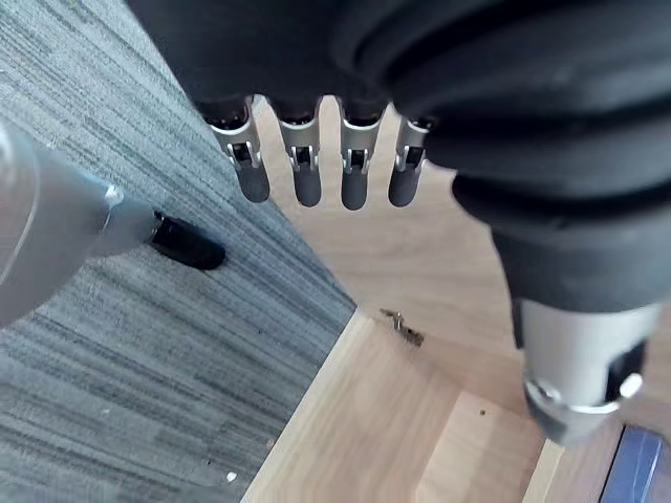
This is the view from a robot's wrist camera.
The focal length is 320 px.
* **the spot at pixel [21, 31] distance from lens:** 45.4 cm
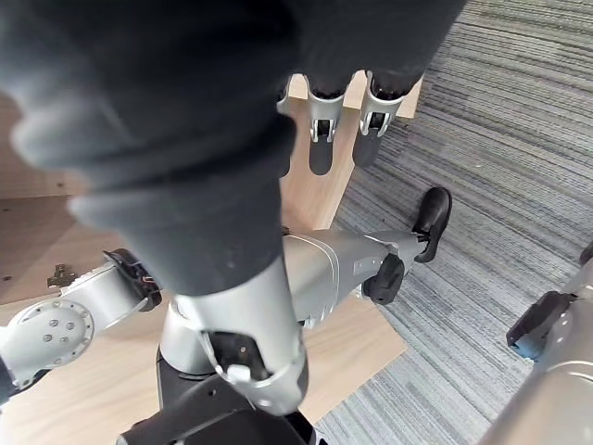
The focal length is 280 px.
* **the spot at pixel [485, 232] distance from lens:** 61.9 cm
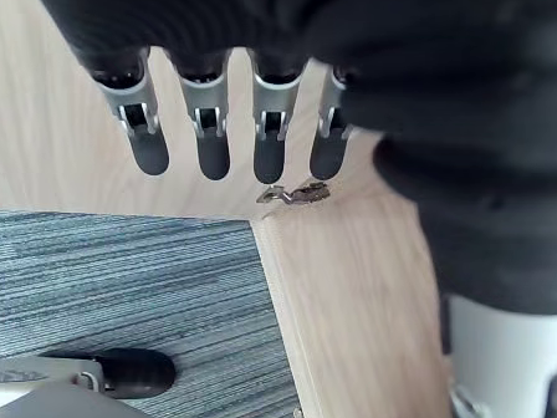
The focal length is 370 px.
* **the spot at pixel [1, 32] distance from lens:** 23.0 cm
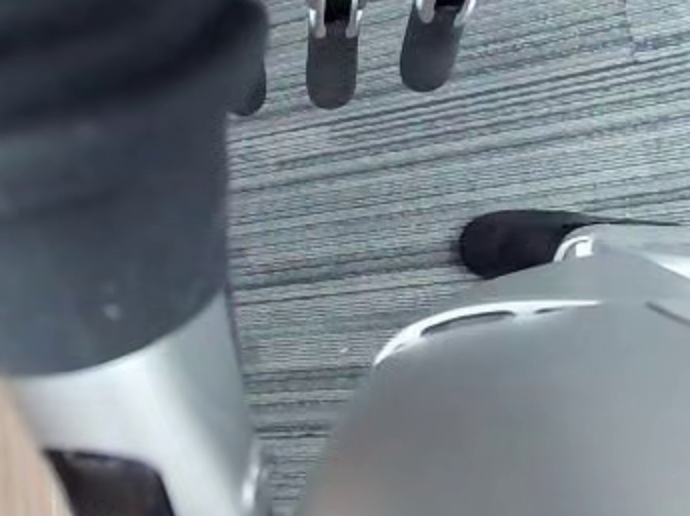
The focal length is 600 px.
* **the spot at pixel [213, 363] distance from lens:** 7.2 cm
